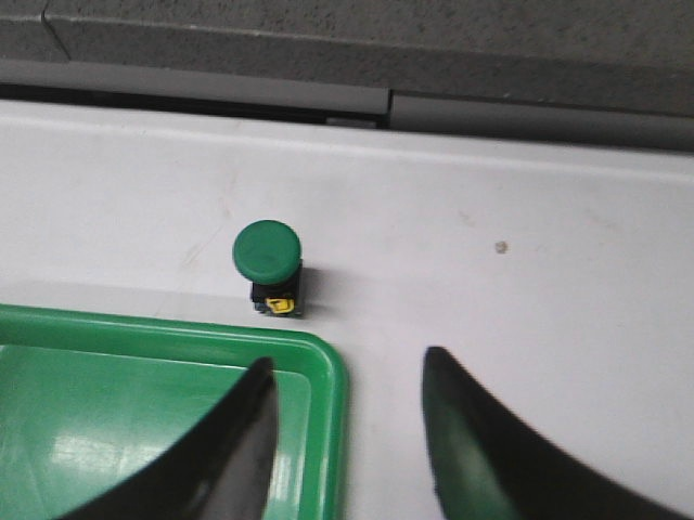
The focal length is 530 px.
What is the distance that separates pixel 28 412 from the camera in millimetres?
331

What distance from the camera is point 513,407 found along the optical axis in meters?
0.334

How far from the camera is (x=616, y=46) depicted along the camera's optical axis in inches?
12.96

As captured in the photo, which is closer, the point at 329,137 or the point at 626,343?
the point at 626,343

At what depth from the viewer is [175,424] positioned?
32.8 centimetres

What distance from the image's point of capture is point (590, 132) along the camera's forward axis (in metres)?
0.406

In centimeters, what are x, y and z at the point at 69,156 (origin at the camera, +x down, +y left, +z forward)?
(-6.9, 20.8, 41.0)

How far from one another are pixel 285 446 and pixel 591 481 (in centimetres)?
27.9

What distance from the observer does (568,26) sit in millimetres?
336

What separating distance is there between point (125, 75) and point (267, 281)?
0.728 feet

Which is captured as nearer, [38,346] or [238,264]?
[238,264]

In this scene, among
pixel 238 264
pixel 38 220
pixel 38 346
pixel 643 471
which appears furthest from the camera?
pixel 38 220

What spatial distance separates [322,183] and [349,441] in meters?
0.183

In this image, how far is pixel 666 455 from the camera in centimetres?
32.3

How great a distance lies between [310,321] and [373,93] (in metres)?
0.174

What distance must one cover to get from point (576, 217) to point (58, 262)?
1.203 feet

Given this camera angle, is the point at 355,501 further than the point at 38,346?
No

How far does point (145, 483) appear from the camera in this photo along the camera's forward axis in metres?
0.069

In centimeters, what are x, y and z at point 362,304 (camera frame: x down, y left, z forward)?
(3.9, -1.3, 35.9)

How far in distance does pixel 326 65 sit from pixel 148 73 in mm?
141

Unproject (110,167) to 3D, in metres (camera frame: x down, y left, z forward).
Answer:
(-0.061, 0.176, 0.406)

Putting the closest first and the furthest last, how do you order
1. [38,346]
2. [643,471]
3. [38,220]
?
1. [643,471]
2. [38,346]
3. [38,220]

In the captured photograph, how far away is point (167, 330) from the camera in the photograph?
323 mm
